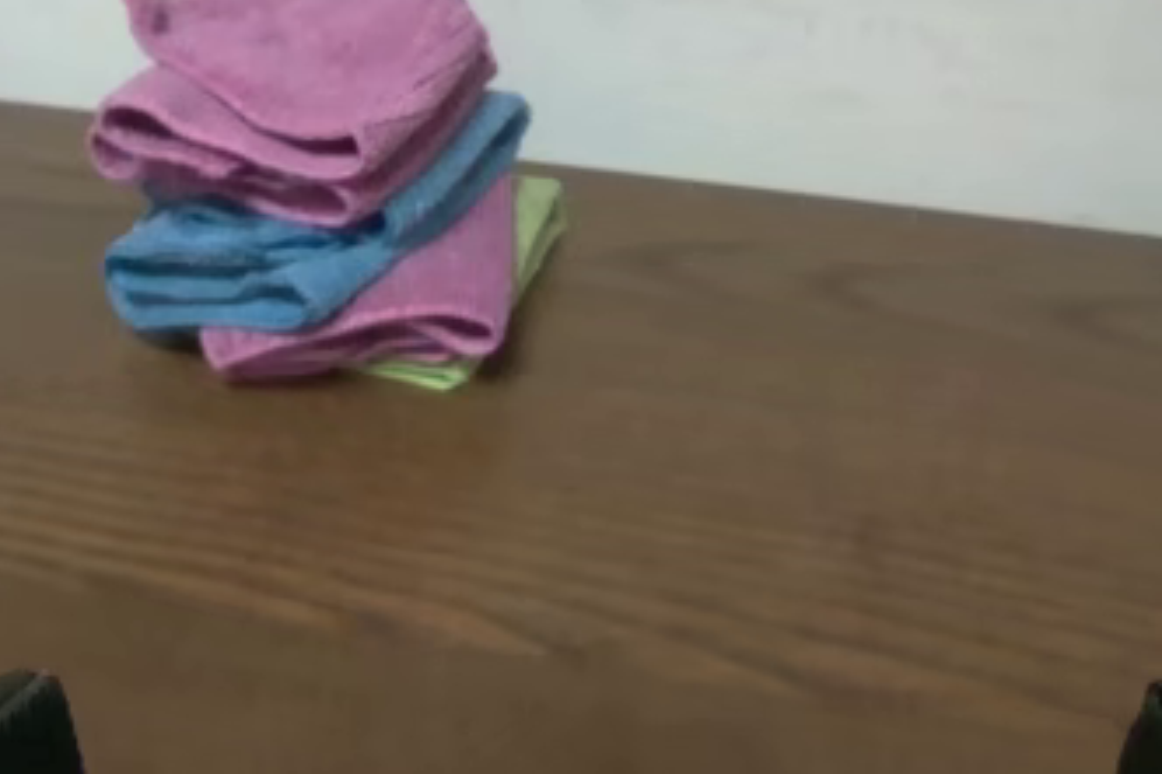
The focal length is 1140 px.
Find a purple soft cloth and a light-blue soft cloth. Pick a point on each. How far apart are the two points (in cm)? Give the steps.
Purple soft cloth: pixel (306, 92), depth ≈ 40.1 cm
Light-blue soft cloth: pixel (218, 264), depth ≈ 40.5 cm
Difference across the image ≈ 6.8 cm
Depth difference = 40.5 − 40.1 = 0.4 cm
Total distance = √(difference across the image² + depth difference²) = √(6.8² + 0.4²) = 6.8 cm
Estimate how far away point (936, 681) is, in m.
0.327
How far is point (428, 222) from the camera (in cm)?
43.1
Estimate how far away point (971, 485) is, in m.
0.407
